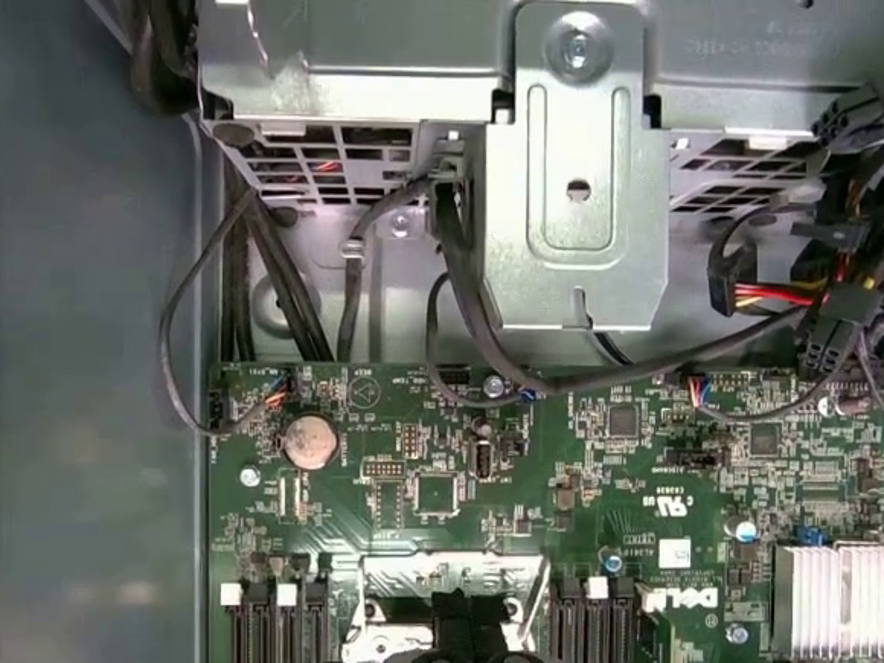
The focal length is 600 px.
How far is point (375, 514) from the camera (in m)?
0.24
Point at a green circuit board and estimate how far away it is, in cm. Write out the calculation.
Pixel: (576, 480)
Edges: (209, 533), (771, 552)
Span in pixels = √((771 − 209)² + (552 − 533)²) = 562 px
Real span ≈ 22.5 cm
Depth = focal length × real span ÷ span in pixels = 600 × 22.5 ÷ 562 = 24.0 cm
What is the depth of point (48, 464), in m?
0.13
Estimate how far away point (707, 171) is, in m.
0.19
